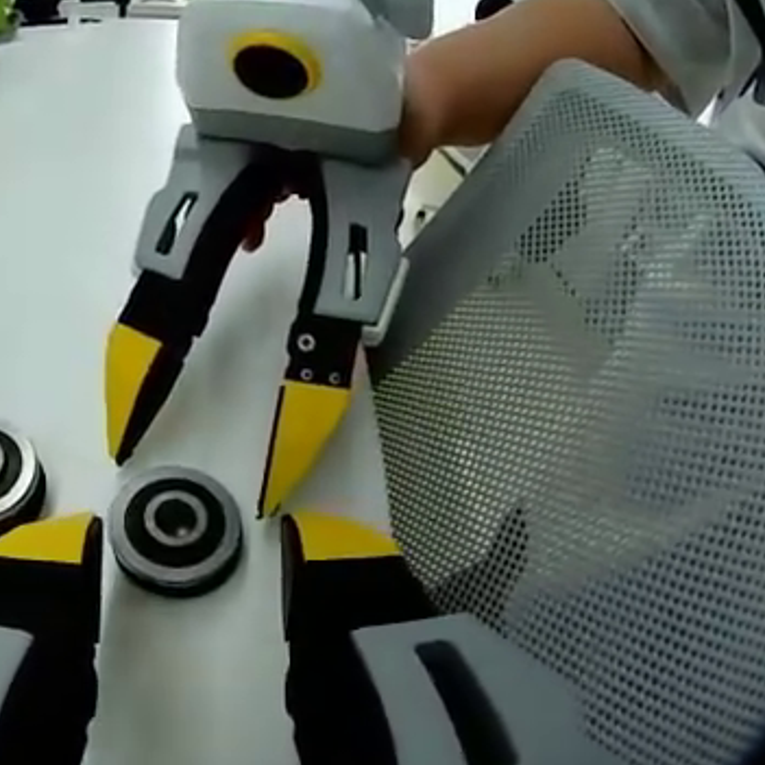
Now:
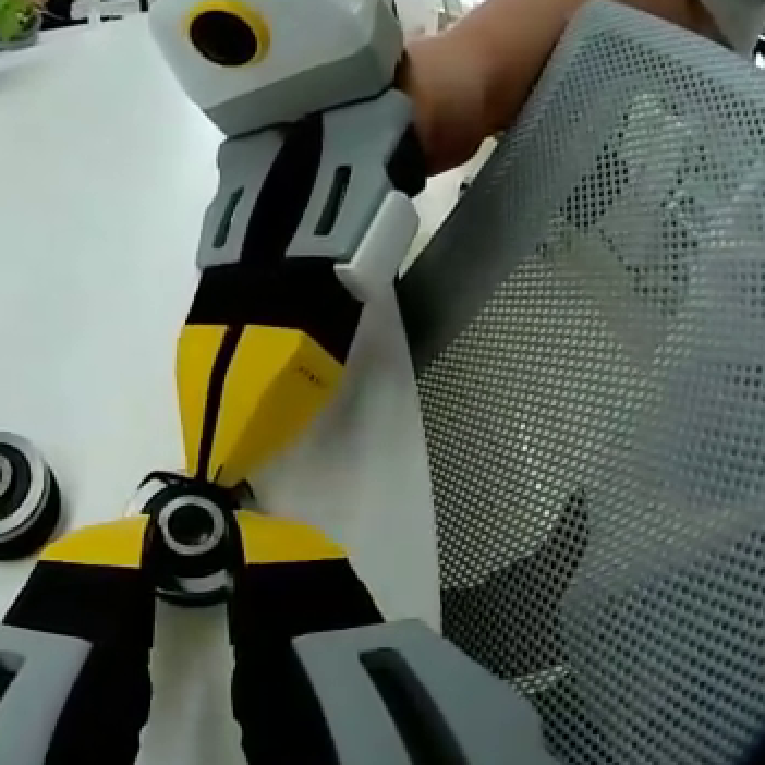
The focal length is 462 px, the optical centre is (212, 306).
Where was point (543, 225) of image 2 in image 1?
[498, 258]
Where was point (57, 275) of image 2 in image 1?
[38, 273]
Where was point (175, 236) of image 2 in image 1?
hidden
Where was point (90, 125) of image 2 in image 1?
[69, 128]
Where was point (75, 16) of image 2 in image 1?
[58, 16]
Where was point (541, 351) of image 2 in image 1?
[489, 371]
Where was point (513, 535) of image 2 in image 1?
[460, 532]
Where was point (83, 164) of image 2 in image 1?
[62, 167]
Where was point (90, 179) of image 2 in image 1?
[69, 183]
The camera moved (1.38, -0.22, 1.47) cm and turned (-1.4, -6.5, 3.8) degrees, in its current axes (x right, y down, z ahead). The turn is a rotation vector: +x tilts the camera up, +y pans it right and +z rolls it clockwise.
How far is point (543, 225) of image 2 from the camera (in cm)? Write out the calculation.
Match in image 1: (498, 258)
Lens distortion: too large to triangulate
Depth by eye: about 16.4 cm
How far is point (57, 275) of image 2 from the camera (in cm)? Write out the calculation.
Match in image 1: (38, 273)
Lens distortion: too large to triangulate
Depth by eye: about 24.3 cm
